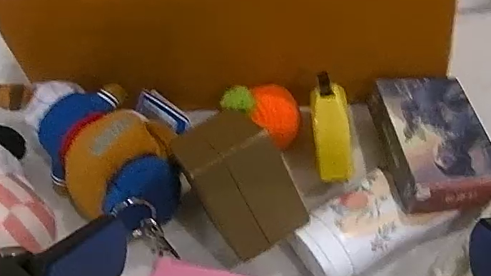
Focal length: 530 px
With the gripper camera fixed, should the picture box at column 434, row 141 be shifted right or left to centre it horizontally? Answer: Left.
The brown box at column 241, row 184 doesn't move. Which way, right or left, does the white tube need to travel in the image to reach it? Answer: Left.
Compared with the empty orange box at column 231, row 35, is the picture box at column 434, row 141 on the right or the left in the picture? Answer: Right.
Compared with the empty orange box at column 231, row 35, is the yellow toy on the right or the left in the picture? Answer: Right.
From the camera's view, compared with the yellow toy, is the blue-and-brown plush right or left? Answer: Left.
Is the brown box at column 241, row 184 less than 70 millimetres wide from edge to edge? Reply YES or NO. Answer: YES.
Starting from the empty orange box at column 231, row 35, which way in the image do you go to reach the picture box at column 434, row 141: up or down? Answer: Down.
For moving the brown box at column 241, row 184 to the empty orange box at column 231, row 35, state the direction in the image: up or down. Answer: Up.
